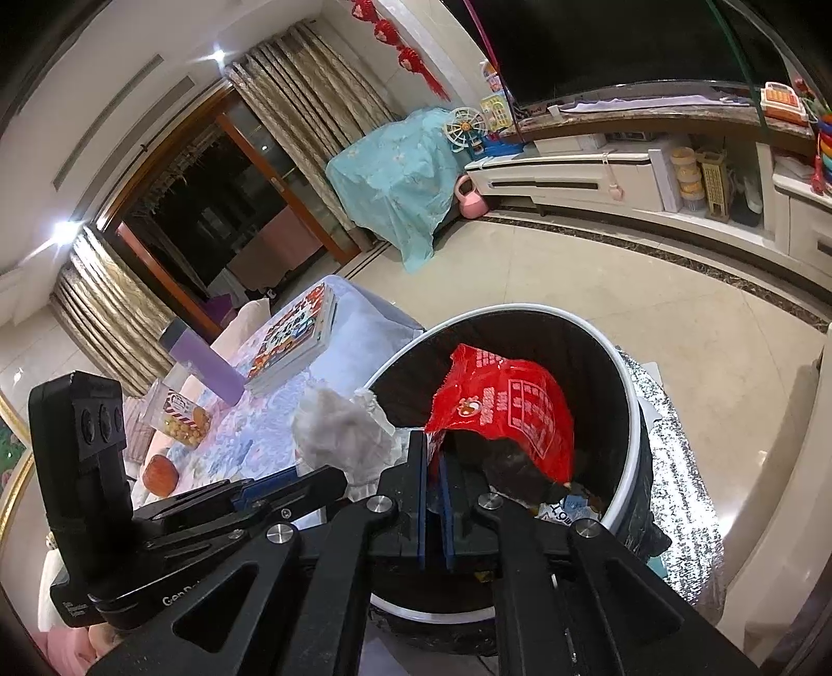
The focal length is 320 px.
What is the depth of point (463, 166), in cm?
159.5
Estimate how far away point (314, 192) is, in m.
2.39
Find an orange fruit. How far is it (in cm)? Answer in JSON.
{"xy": [161, 476], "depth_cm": 46.2}
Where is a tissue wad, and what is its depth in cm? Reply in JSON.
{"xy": [343, 432], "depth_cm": 15.2}
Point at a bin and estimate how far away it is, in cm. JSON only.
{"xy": [520, 308], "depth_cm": 20.2}
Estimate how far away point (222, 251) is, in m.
3.05
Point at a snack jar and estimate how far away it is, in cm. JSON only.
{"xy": [182, 411], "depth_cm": 50.0}
